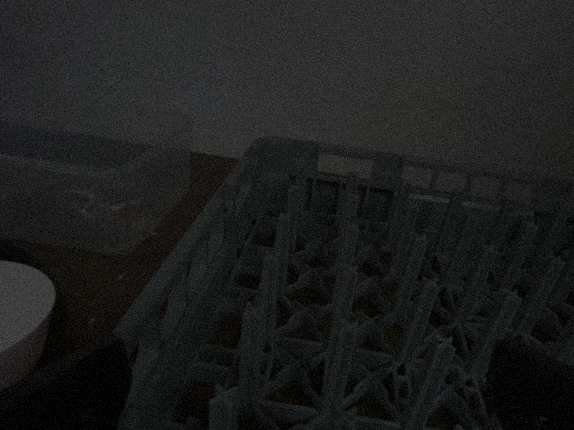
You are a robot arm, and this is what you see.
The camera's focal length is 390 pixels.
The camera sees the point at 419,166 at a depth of 40.8 centimetres.
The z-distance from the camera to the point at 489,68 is 52.8 centimetres.
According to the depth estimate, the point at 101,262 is 39.2 centimetres from the camera.
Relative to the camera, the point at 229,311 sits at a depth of 32.3 centimetres.
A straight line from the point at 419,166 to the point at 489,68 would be 24.3 centimetres long.
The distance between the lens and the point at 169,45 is 58.3 centimetres.
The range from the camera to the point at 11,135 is 53.8 centimetres.
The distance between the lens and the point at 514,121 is 55.4 centimetres.
